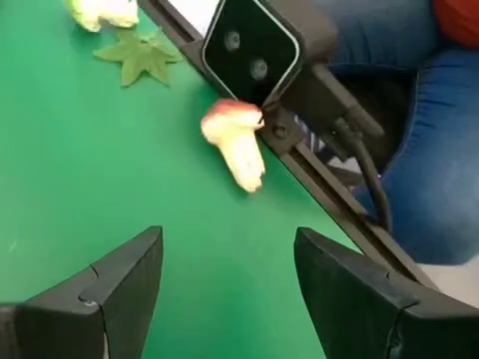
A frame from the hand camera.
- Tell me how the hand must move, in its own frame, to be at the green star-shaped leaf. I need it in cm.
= 4.1 to the left, then 6.2 up, then 8.1 forward
